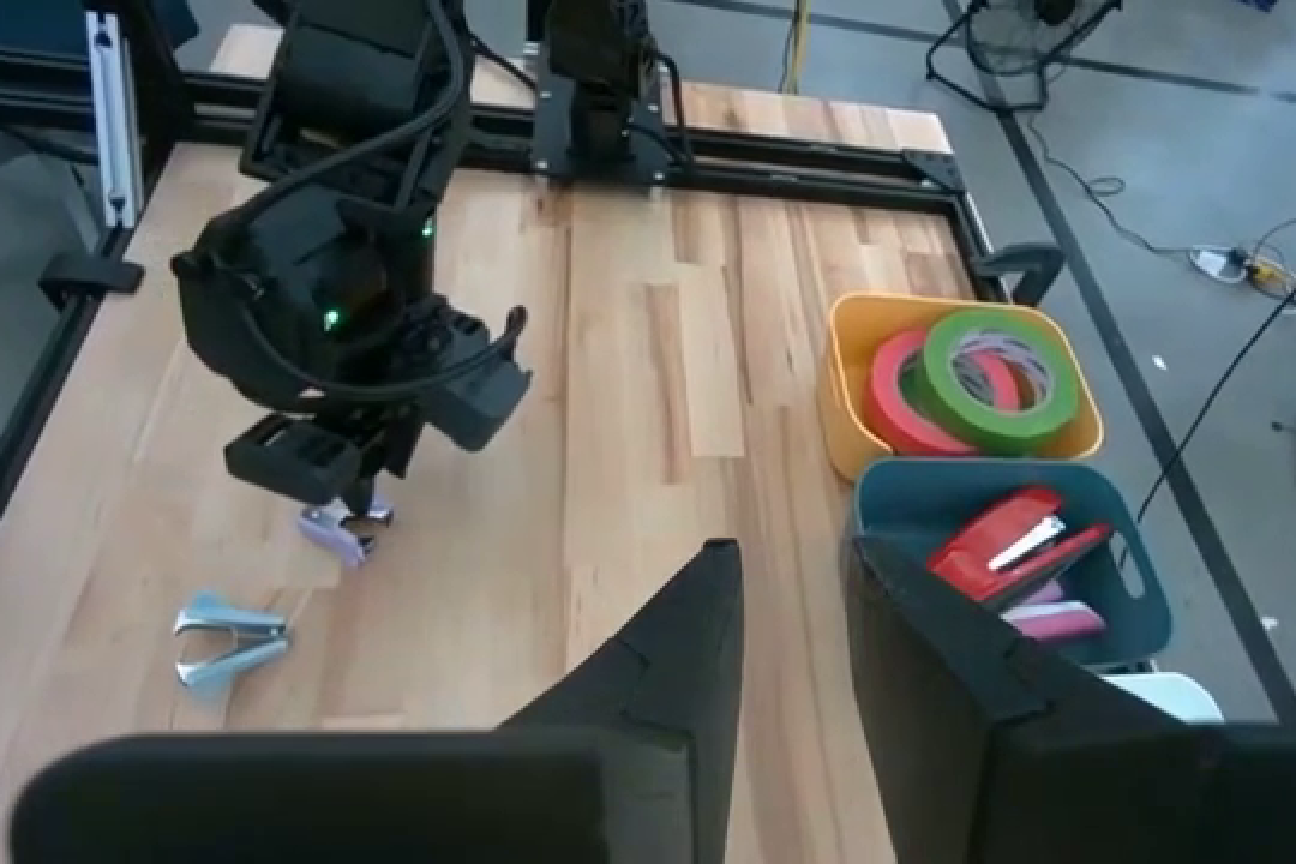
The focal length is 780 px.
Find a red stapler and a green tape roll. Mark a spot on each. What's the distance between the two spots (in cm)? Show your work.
Red stapler: at (1014, 550), depth ≈ 51.5 cm
Green tape roll: at (1009, 433), depth ≈ 55.5 cm
Difference in the image plane ≈ 7.9 cm
Depth difference = 55.5 − 51.5 = 4.0 cm
Straight-line distance = √(difference in the image plane² + depth difference²) = √(7.9² + 4.0²) = 8.9 cm
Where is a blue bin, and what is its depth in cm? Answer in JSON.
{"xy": [922, 495], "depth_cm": 55.6}
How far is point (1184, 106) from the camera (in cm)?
294.1
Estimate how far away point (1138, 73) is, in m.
3.020
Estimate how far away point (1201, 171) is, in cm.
268.8
